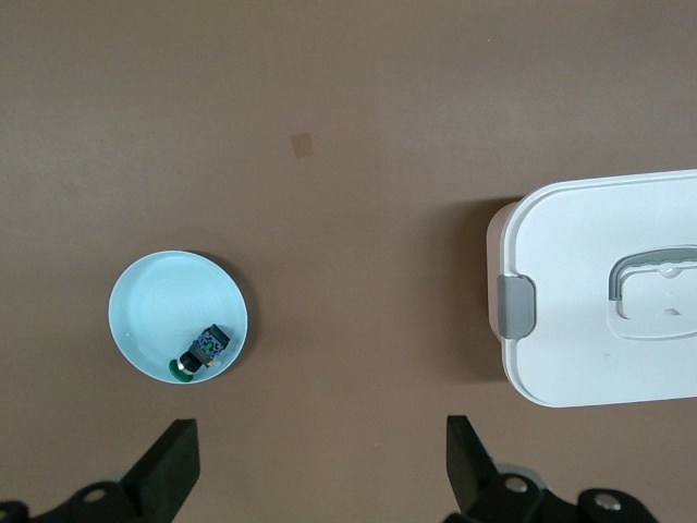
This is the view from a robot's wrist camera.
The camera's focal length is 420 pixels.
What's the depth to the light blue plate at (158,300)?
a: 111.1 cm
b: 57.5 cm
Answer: b
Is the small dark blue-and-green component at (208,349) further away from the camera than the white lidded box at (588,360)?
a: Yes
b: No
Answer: a
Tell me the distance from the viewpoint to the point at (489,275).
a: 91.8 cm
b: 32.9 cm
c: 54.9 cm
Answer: c
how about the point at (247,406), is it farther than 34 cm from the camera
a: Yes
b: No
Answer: a
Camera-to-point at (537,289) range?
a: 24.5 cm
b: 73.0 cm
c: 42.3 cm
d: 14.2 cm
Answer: c
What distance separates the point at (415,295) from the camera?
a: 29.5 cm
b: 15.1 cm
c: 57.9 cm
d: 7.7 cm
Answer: c
